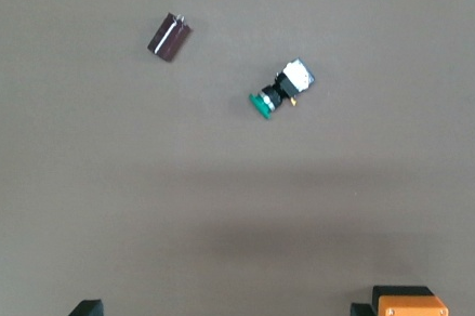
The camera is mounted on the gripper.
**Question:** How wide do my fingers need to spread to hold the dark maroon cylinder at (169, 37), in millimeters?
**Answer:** 34

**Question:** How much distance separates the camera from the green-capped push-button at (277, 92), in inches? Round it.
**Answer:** 20

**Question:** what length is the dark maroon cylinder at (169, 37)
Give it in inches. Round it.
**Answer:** 2

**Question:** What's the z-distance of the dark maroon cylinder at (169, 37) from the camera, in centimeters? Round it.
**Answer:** 50

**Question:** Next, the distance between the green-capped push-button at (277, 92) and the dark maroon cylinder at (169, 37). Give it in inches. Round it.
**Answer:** 6

